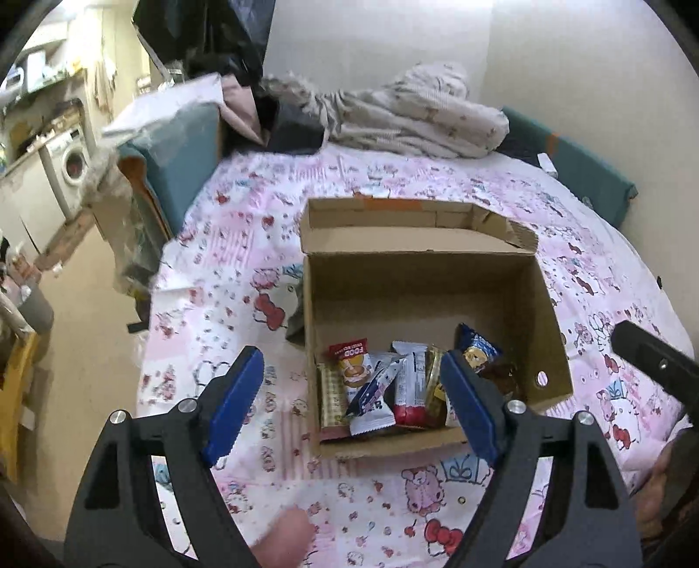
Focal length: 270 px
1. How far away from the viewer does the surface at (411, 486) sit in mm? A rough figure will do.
223
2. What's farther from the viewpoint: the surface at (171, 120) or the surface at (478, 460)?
surface at (171, 120)
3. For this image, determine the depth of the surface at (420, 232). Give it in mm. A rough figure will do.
368
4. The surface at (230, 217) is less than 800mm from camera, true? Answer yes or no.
Yes
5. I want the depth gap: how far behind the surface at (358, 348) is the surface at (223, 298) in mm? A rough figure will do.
83
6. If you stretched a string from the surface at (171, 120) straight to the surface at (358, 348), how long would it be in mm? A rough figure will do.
585
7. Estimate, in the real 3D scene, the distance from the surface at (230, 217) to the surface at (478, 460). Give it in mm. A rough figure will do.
559
